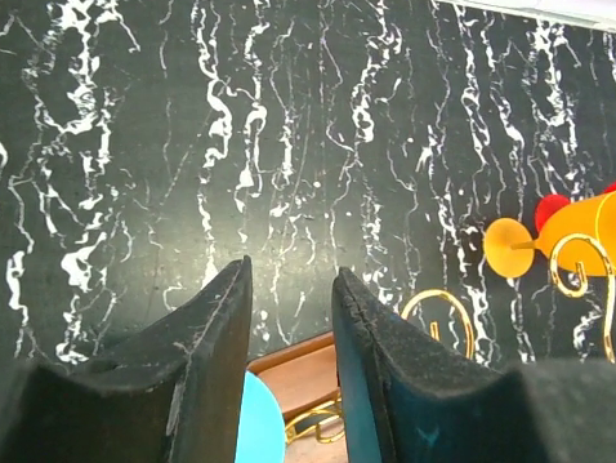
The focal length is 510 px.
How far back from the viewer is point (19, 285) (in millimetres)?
452

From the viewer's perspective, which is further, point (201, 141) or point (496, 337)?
point (496, 337)

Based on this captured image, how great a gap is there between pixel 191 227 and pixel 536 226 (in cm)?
43.6

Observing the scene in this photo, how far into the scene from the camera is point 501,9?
0.686 m

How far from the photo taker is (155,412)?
53 mm

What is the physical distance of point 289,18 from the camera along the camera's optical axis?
0.577 meters

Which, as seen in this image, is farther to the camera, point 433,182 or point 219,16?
point 433,182

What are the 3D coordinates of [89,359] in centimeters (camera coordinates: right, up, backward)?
(-20.2, -11.8, -46.5)

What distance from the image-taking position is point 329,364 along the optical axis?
0.523 m

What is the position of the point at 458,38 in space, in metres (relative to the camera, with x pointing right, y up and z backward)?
(0.197, 0.253, -0.653)

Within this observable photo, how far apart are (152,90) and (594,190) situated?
59.1 cm

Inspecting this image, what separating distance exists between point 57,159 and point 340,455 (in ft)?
1.335

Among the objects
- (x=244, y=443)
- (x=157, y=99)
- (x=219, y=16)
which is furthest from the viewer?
(x=219, y=16)

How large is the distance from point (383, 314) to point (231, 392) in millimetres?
37

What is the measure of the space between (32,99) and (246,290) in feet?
1.464

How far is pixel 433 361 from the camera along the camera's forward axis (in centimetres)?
7.9

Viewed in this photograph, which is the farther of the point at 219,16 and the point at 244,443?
the point at 219,16

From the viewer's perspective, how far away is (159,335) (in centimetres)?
9.0

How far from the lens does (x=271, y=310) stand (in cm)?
52.7

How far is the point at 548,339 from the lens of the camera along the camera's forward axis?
0.637 metres

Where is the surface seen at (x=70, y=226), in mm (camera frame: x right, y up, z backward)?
(-226, 5, -472)

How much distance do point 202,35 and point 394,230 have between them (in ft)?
1.003

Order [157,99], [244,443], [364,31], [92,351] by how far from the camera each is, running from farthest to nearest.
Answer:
1. [364,31]
2. [157,99]
3. [92,351]
4. [244,443]
